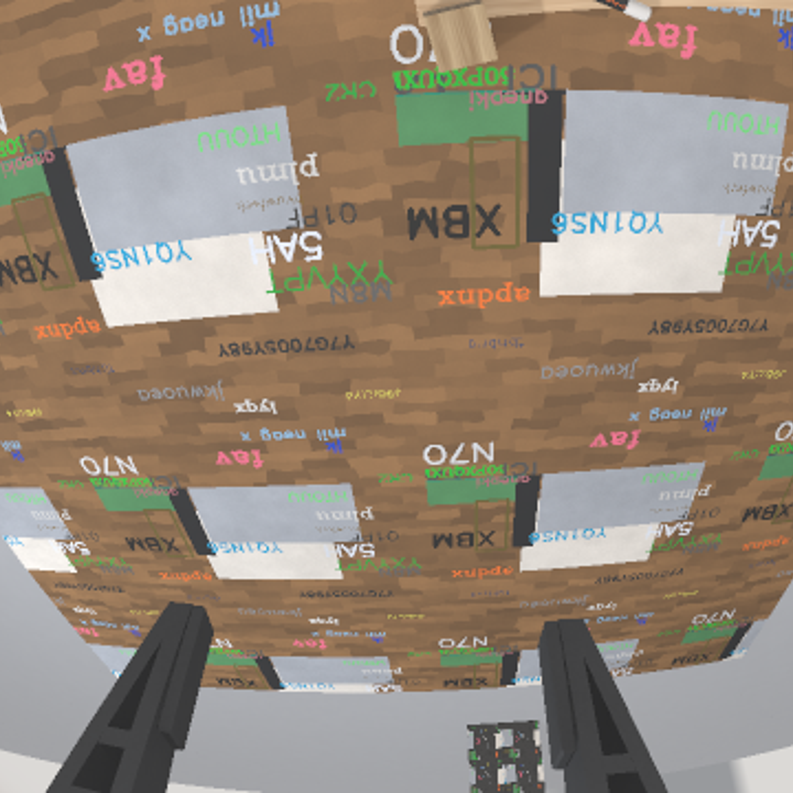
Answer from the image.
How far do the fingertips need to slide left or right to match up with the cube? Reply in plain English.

Something like 0.022m to the right.

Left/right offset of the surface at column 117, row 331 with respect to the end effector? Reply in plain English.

0.192m to the left, roughly.

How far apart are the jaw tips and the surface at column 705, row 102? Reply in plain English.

Close to 0.314m.

